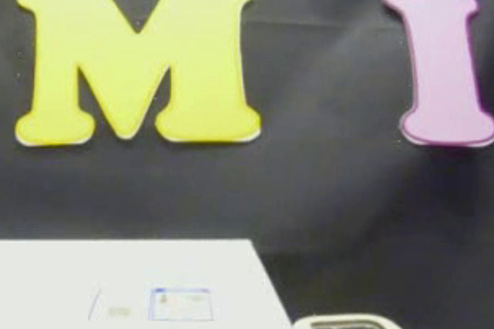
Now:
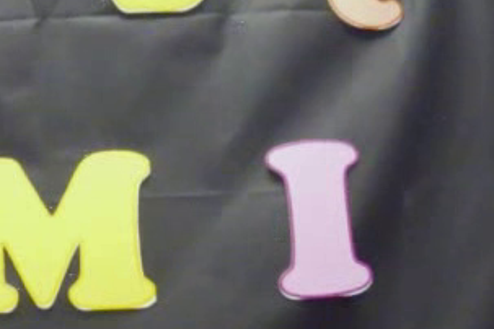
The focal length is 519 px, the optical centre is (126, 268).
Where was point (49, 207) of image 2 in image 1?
[135, 25]
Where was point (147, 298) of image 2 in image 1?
[250, 131]
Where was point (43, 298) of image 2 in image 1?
[125, 127]
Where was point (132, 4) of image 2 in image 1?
out of view
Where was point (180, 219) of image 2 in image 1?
[287, 48]
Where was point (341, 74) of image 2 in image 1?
out of view
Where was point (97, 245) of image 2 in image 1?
[191, 68]
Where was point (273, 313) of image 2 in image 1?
[392, 158]
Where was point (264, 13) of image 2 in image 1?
out of view
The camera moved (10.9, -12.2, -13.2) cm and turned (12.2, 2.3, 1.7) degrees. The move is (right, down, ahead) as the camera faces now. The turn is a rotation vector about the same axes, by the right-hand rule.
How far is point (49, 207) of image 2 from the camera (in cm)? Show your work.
In image 1: (135, 25)
Lens distortion: too large to triangulate
Depth ≈ 90.7 cm
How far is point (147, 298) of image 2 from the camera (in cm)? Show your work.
In image 1: (250, 131)
Lens distortion: too large to triangulate
Depth ≈ 89.8 cm
